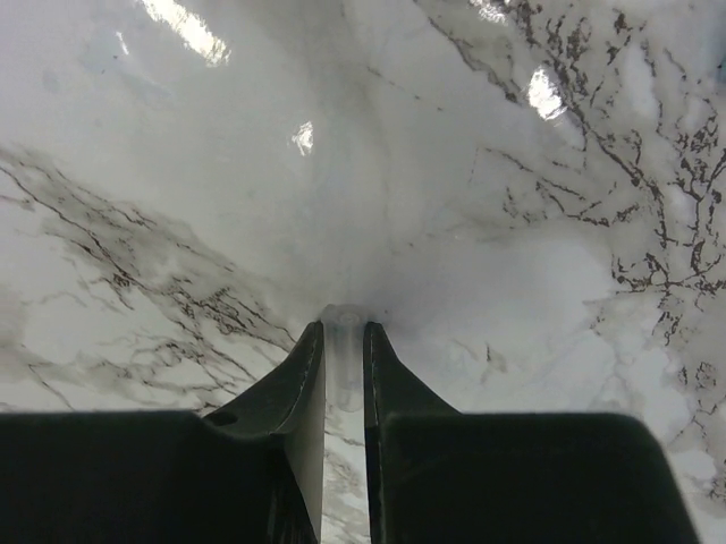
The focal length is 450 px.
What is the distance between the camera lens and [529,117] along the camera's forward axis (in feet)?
0.36

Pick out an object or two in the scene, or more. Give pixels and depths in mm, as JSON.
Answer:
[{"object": "small pale tube", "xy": [343, 323], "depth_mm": 151}]

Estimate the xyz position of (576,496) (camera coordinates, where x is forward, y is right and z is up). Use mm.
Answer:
(30, 15, -15)

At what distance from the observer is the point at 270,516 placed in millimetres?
62

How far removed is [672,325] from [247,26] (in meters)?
0.15

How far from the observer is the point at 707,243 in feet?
0.41

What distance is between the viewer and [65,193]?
0.426ft

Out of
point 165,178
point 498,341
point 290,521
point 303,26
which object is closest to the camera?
point 290,521

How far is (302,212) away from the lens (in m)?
0.13

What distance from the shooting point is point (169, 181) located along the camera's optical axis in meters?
0.13

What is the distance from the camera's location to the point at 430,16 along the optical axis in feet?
0.33

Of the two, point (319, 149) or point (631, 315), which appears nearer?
point (319, 149)

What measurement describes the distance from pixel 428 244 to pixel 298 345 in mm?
47

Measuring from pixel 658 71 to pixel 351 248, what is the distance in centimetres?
8.8

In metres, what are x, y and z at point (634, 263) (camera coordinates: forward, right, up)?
(0.130, 0.079, 0.003)

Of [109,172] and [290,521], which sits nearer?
[290,521]

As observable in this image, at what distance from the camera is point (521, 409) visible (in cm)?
16.8

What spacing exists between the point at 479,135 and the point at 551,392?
0.10 m
